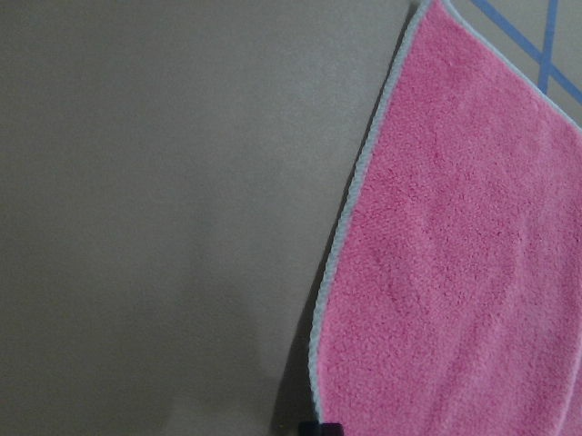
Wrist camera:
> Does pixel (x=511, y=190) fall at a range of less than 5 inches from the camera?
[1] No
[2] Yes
1
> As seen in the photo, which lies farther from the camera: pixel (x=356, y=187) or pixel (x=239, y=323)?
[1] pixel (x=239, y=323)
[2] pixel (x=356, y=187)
2
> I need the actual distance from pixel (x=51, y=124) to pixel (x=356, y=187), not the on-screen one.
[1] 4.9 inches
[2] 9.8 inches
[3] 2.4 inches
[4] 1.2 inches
1
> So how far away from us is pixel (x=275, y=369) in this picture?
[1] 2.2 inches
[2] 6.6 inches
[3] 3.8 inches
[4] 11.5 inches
2
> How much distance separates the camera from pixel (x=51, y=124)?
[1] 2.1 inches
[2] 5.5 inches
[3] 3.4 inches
2
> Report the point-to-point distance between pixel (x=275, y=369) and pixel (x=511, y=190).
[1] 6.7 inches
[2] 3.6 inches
1
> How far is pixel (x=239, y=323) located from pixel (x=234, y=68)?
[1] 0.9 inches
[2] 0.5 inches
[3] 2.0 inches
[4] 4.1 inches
4
